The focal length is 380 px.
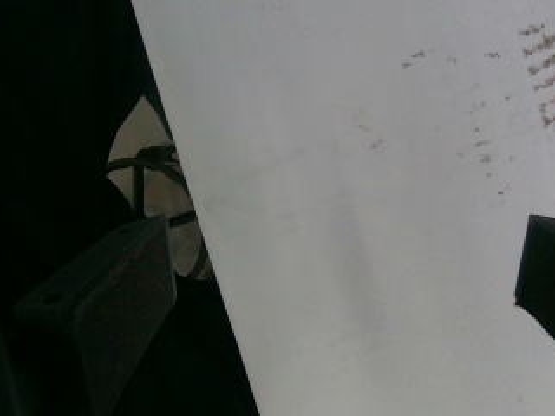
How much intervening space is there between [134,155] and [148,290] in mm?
894

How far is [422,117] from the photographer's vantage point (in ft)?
0.732

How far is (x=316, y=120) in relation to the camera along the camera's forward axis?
23.2 centimetres

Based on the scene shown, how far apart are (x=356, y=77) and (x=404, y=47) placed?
0.112ft

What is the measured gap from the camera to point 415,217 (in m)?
0.227

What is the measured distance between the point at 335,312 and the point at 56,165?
0.269 metres

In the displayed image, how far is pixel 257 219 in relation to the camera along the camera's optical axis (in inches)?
9.45

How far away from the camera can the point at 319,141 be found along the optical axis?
9.15 inches

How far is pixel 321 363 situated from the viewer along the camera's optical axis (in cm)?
23.9

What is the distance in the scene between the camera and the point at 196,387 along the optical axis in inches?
13.72

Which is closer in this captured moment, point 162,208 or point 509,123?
point 509,123

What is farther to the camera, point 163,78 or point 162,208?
point 162,208

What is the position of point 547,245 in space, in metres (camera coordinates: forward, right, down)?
(0.079, 0.061, 0.008)

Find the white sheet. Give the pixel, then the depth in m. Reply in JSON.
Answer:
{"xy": [377, 215], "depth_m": 0.230}

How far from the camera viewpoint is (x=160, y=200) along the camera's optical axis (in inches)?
37.61

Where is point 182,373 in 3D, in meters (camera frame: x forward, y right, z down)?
(0.348, -0.084, 0.150)

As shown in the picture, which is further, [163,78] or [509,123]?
[163,78]

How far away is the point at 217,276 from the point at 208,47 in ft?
0.473
